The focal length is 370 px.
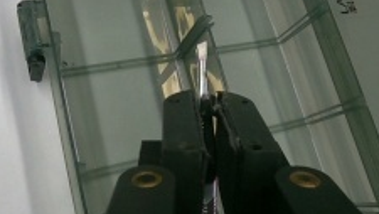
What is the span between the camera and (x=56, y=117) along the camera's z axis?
0.536 feet

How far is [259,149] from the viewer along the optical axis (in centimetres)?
7.8

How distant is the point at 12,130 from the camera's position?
15.6 centimetres

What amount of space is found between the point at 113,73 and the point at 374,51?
0.17m

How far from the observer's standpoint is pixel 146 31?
0.19 metres

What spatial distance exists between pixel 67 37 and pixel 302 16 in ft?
0.39

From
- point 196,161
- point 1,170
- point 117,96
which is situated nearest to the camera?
point 196,161

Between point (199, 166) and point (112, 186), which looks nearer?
point (199, 166)

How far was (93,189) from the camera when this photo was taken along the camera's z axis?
0.16m

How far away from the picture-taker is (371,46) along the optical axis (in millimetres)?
234

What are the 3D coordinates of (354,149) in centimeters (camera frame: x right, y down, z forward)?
(8.1, 2.1, 18.3)

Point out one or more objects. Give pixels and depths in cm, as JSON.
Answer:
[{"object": "dark latch", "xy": [36, 51], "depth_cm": 13.7}]

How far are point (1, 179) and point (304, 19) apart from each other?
0.16m

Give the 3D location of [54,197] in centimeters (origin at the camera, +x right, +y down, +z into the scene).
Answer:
(-5.8, 3.9, 15.5)

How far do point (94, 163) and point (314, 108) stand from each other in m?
0.12

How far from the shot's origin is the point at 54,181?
0.16 metres

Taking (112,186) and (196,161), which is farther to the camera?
(112,186)

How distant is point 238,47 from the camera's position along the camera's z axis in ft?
0.67
